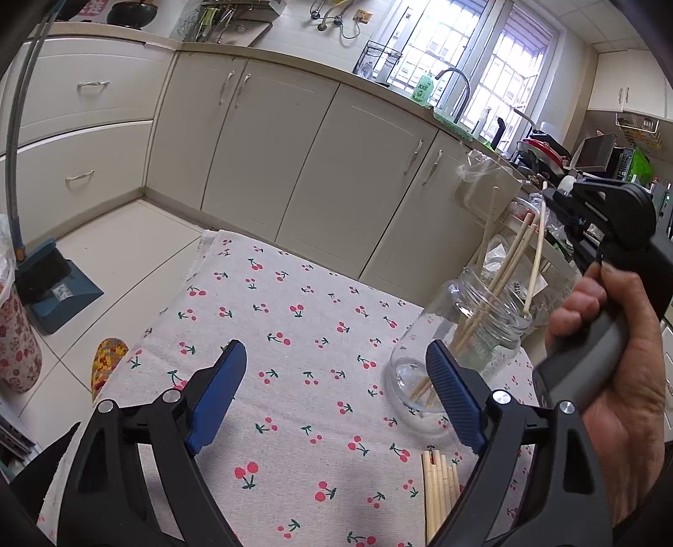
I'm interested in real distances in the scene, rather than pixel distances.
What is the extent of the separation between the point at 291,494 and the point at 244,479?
2.8 centimetres

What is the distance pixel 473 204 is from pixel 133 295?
1.137 m

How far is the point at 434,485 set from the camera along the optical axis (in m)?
0.134

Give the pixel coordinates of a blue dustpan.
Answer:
(55, 290)

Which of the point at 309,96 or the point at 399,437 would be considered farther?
the point at 309,96

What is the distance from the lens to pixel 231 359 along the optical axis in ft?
0.318

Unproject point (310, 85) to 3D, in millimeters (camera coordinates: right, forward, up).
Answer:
(-86, 728, 656)

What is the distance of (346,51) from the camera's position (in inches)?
41.46

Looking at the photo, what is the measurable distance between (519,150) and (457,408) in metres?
1.531

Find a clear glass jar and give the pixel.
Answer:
[425, 337]

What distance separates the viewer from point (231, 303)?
0.687ft

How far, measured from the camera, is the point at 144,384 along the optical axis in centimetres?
11.7

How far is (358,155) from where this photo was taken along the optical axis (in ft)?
2.743

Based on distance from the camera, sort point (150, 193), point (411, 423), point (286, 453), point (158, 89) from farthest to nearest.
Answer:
point (150, 193) > point (158, 89) > point (411, 423) > point (286, 453)

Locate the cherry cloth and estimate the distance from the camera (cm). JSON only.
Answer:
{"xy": [295, 303], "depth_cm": 24.6}

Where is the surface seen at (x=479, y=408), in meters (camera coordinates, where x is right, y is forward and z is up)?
(0.047, 0.066, -0.044)

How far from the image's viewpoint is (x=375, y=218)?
940mm

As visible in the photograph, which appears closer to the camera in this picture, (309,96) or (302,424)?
(302,424)

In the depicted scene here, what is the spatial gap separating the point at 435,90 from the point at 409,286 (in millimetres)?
1185

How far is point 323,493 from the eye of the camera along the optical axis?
0.371ft
